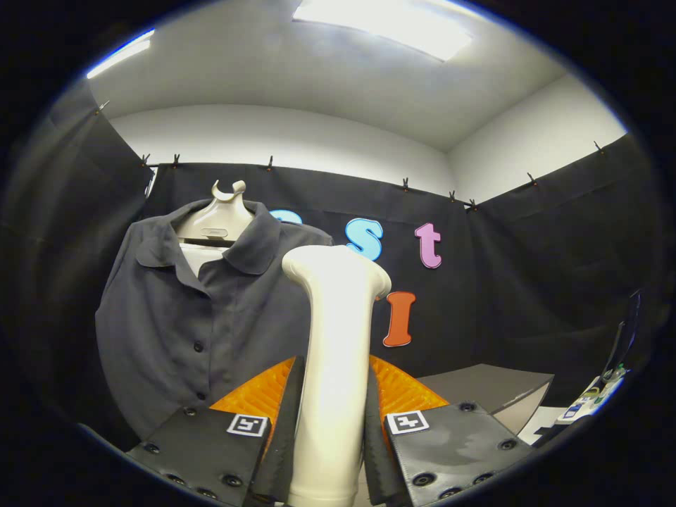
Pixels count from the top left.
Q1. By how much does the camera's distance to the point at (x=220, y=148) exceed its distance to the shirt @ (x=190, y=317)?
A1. 1.259 metres

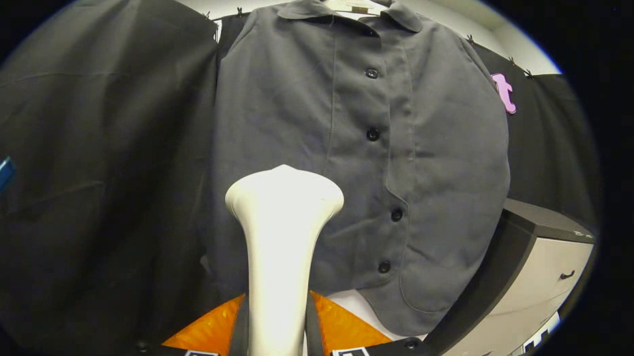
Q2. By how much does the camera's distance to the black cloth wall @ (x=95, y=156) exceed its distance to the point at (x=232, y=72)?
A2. 0.117 metres

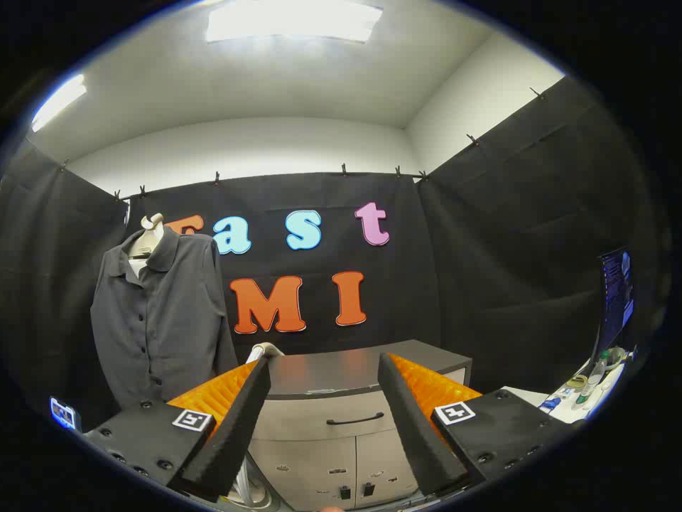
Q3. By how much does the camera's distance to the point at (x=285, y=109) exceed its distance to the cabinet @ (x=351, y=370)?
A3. 1.527 metres

